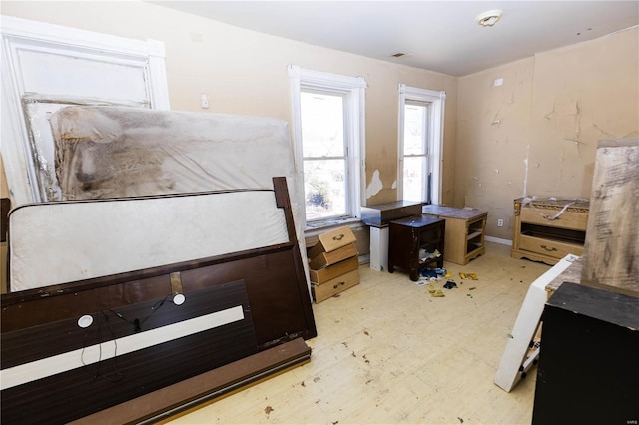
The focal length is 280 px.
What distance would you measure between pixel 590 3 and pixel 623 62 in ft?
3.73

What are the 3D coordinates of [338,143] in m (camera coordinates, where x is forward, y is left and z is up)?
(3.30, -0.23, 0.83)

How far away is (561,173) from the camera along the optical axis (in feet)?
10.9

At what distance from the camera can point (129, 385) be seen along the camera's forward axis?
1.43 m

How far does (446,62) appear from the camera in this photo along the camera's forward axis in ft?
11.3

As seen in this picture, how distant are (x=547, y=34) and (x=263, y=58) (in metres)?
2.80

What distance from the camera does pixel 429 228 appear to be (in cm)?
303

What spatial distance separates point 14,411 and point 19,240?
2.59ft

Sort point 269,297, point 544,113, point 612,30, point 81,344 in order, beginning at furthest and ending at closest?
point 544,113 → point 612,30 → point 269,297 → point 81,344

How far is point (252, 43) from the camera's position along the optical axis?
2451 millimetres

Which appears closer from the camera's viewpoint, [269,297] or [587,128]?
[269,297]

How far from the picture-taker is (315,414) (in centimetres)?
142

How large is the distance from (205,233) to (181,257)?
201 mm

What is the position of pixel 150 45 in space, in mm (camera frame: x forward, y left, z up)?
(2035, 1248, 1233)

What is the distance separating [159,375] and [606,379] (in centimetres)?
191

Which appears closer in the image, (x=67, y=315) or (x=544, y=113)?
(x=67, y=315)

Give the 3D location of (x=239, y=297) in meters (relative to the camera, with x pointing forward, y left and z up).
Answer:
(1.75, 0.51, -0.54)

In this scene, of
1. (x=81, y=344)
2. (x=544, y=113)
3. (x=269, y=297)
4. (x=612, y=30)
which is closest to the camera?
(x=81, y=344)

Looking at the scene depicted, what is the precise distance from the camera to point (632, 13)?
235cm

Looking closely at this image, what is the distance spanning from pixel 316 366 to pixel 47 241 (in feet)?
5.47

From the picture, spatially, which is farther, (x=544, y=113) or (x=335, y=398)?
(x=544, y=113)

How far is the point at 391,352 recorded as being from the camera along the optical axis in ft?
6.12

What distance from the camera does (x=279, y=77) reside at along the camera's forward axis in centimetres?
263
